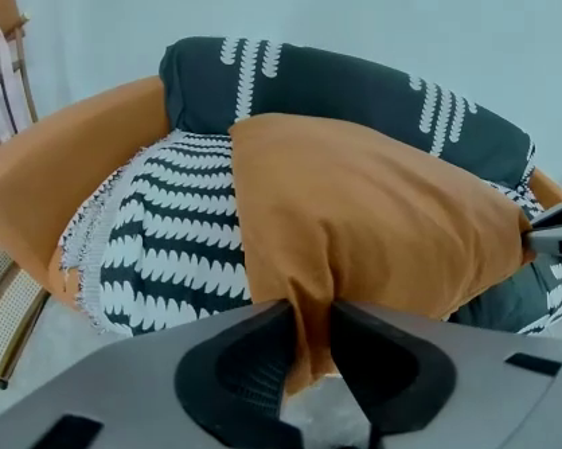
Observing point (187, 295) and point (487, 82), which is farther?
point (487, 82)

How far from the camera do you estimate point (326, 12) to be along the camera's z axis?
0.42 m

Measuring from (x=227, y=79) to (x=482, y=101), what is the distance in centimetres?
95.6

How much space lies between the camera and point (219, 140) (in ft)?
1.85

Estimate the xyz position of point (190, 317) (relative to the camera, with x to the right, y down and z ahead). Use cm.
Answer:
(-11.8, 12.1, 24.9)

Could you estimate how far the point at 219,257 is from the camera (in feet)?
0.96

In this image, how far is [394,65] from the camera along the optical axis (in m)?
0.49

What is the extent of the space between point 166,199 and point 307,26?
24.94 inches

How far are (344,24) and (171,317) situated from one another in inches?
32.36

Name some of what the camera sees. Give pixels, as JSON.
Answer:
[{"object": "orange fabric", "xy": [377, 222]}]

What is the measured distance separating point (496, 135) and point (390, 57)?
1.838 ft

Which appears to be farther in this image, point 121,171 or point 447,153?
point 447,153

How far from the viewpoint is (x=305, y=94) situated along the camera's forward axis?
0.54 metres

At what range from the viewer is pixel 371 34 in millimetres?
436

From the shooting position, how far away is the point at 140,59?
1.837 ft

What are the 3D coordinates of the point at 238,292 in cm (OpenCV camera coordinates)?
(-5.6, 8.9, 26.4)

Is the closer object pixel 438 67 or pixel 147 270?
pixel 147 270

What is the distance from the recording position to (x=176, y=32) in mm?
495
